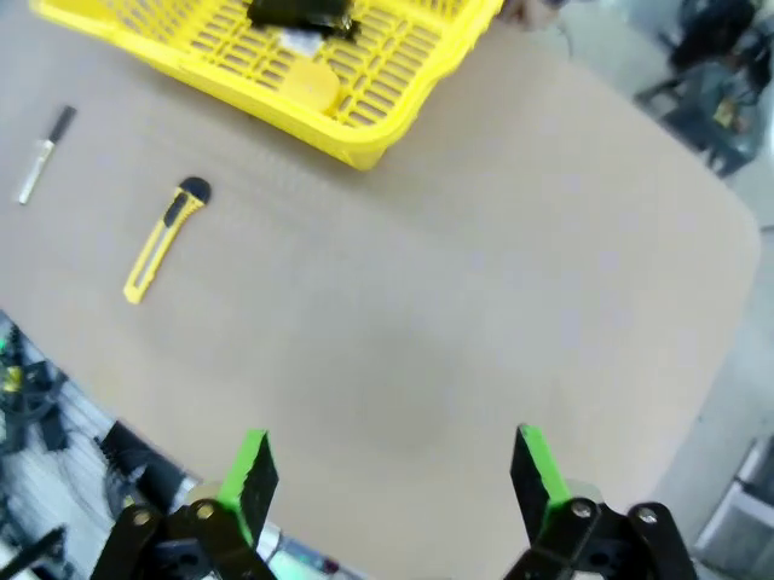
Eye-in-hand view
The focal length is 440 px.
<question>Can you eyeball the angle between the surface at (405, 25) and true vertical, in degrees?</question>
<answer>87</answer>
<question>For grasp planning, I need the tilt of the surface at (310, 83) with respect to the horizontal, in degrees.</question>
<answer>1</answer>
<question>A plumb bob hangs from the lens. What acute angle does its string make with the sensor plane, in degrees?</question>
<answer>89</answer>
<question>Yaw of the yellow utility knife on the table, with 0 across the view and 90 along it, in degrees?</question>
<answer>52</answer>
